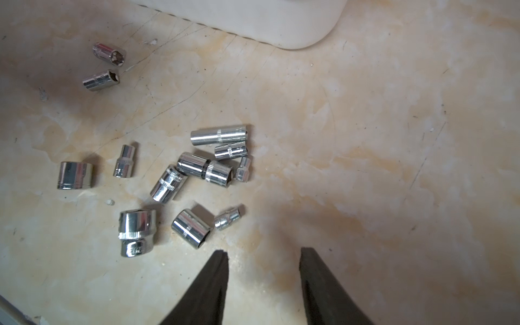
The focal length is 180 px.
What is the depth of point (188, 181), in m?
0.157
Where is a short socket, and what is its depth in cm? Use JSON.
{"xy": [74, 178], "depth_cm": 14.8}
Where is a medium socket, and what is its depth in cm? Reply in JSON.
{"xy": [188, 226], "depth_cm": 14.0}
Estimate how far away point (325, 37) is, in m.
0.162
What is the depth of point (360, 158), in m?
0.147
